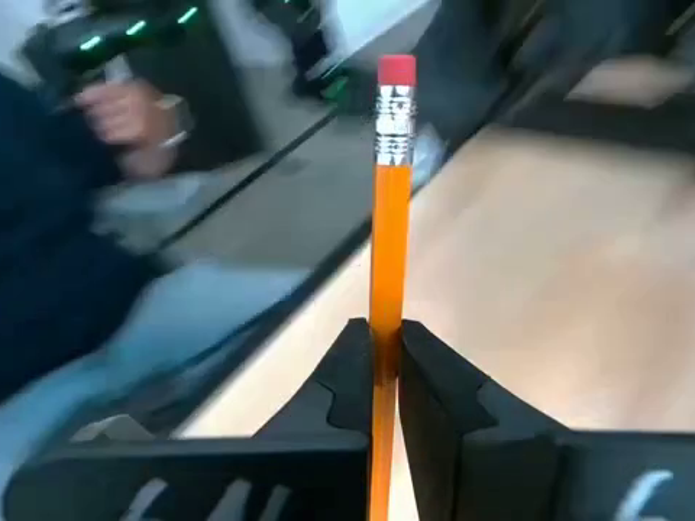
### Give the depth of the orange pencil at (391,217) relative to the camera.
~9.2 cm

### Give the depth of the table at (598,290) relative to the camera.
~30.3 cm

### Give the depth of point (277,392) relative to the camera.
~30.8 cm

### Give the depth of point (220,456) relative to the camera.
~3.5 cm

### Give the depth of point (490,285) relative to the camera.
~32.8 cm

